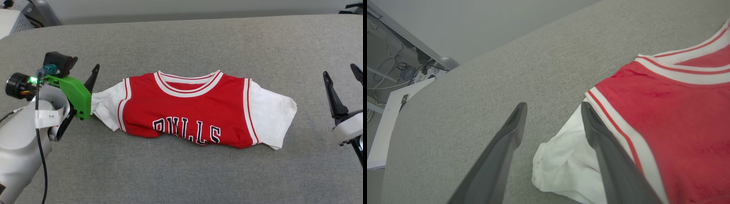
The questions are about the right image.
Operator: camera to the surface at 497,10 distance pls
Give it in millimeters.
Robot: ~413 millimeters
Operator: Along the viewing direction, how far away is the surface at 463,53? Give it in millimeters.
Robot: ~498 millimeters
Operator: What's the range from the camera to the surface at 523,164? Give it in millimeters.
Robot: ~159 millimeters
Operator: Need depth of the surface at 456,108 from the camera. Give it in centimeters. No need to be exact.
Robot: ~22 centimeters
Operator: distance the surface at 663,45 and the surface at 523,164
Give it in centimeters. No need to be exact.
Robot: ~24 centimeters
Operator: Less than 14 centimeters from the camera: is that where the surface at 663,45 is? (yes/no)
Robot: no
